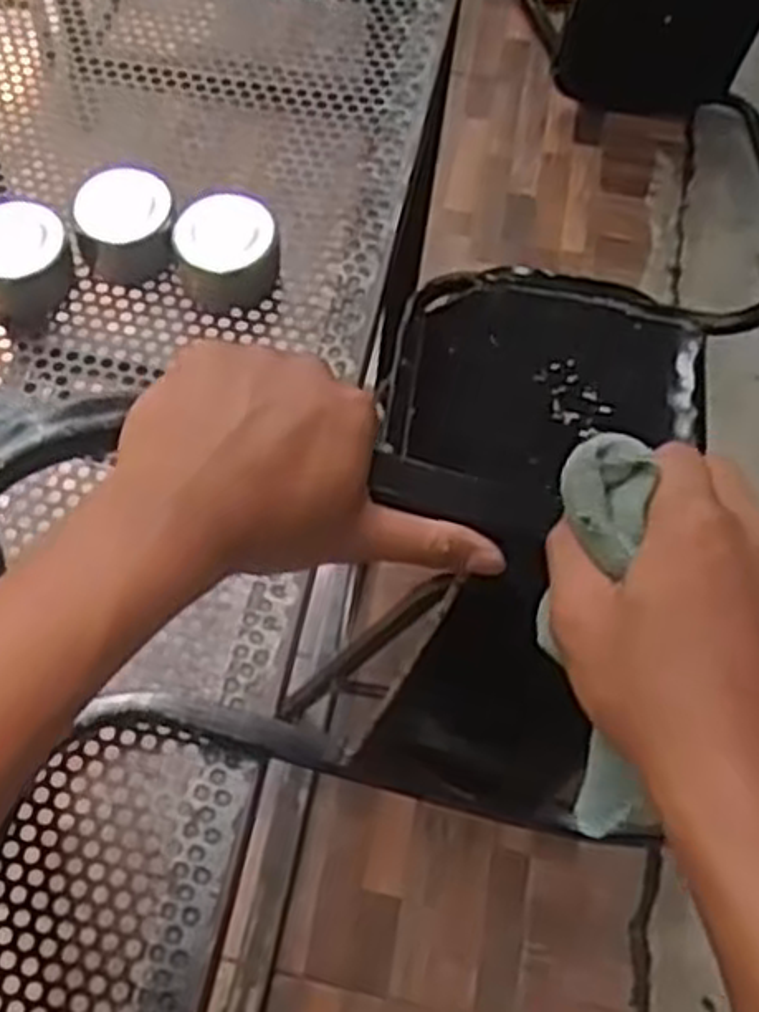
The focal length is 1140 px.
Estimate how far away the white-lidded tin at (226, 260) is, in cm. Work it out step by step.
Endpoints: (224, 192), (224, 314)
Physical size: about 9.6 cm
Size in pixels = 314 - 192 = 122 px
Depth = focal length * physical size / size in pixels = 1140 * 9.6 / 122 = 89.7 cm
